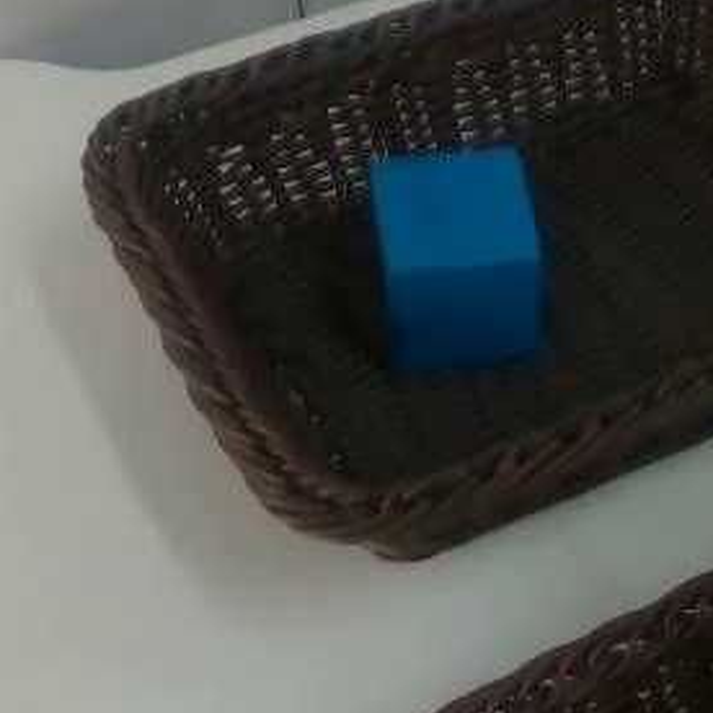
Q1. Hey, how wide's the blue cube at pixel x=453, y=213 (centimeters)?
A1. 4.9

